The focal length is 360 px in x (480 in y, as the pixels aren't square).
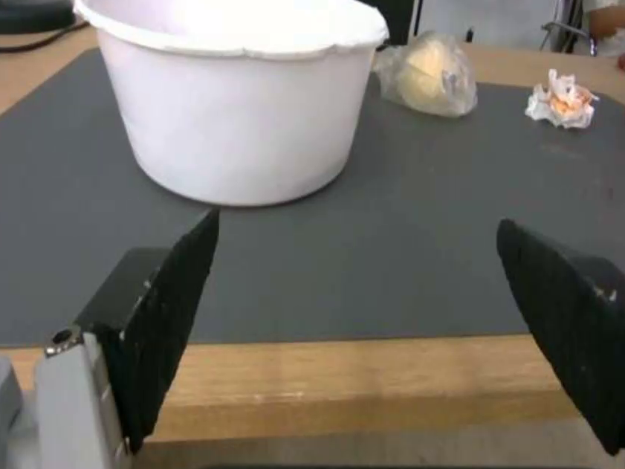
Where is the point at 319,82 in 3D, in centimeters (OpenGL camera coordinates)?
(0.4, 7.0, -22.2)

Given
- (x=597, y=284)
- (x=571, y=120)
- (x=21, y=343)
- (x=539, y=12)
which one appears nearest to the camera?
(x=597, y=284)

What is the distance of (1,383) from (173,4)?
1.101ft

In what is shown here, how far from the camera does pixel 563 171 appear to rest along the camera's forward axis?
0.358 m

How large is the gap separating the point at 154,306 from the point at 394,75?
40.3 cm

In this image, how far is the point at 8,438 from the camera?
0.074m

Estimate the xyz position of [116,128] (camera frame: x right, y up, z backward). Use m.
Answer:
(-0.172, 0.069, -0.322)

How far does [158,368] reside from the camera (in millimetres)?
91

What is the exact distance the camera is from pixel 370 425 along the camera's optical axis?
0.180 metres

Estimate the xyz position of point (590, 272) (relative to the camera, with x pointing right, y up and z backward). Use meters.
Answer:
(0.068, -0.007, -0.084)

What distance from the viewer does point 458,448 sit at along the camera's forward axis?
3.313 ft

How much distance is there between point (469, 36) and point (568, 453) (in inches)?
112.90

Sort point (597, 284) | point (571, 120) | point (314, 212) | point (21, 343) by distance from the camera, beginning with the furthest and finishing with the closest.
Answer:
1. point (571, 120)
2. point (314, 212)
3. point (21, 343)
4. point (597, 284)

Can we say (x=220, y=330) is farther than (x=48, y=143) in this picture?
No

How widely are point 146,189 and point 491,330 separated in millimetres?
239

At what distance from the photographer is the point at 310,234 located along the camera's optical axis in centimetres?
24.9

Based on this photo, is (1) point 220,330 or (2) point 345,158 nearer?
(1) point 220,330

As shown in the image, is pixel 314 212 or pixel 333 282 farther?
pixel 314 212

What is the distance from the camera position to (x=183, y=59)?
197mm

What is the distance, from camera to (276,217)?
0.258 meters

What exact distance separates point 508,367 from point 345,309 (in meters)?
0.090

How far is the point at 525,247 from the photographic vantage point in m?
0.104
